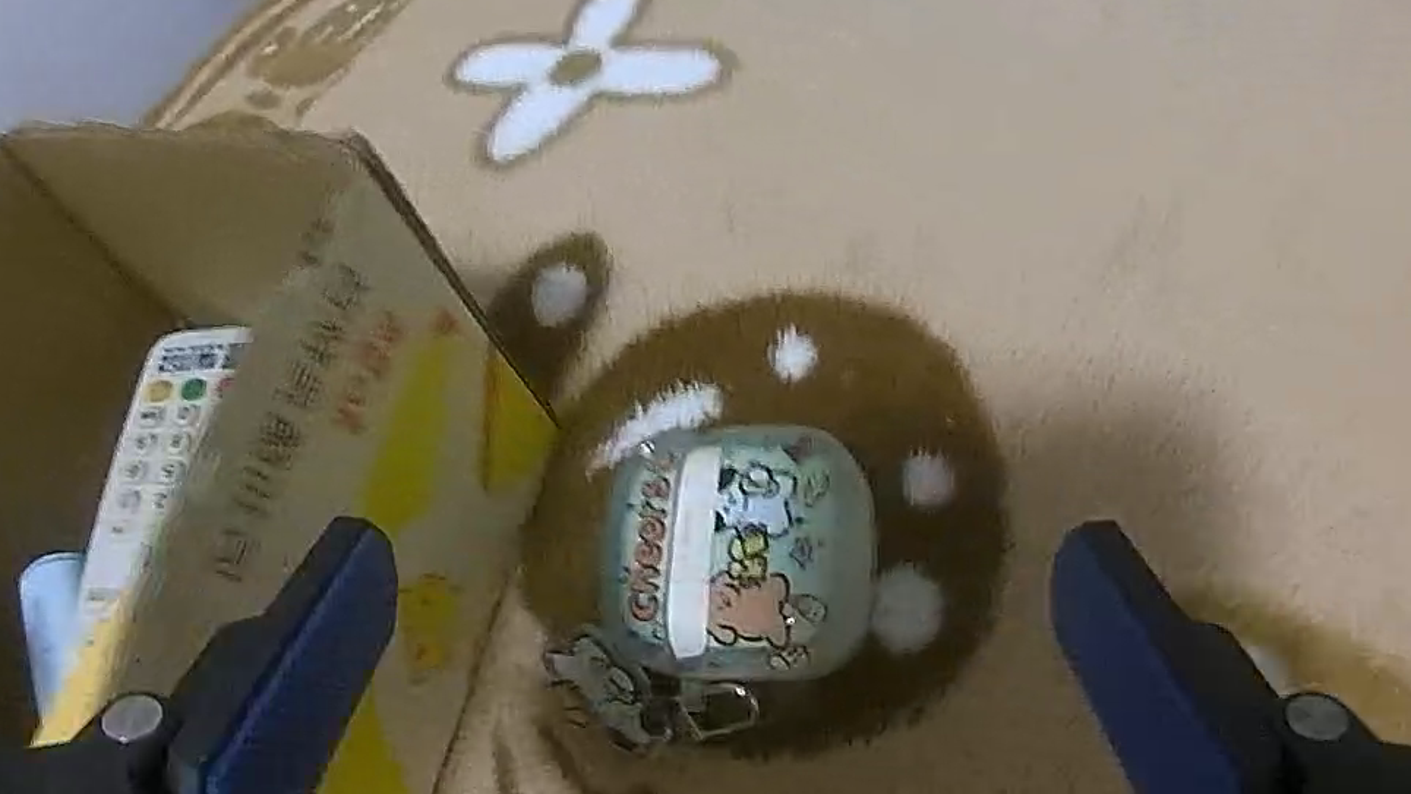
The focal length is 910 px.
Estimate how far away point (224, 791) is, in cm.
6.2
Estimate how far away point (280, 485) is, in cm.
12.6
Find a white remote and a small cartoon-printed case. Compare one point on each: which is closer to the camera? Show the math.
White remote: at (177, 391), depth ≈ 21.4 cm
Small cartoon-printed case: at (738, 536), depth ≈ 17.1 cm
Depths: 17.1 < 21.4
Closer to the camera: small cartoon-printed case
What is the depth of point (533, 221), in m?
0.266
